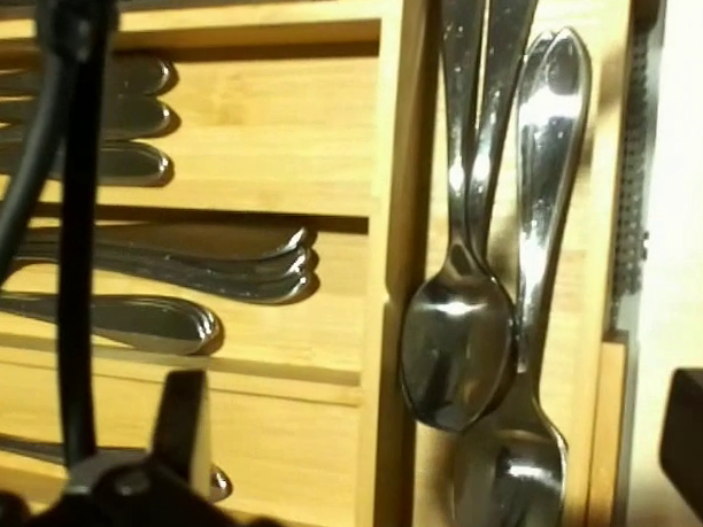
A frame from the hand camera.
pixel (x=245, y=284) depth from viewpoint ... 313 mm.
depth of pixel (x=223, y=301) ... 321 mm.
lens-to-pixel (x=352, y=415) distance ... 294 mm.
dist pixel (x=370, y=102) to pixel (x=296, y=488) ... 140 mm.
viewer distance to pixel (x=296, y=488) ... 302 mm.
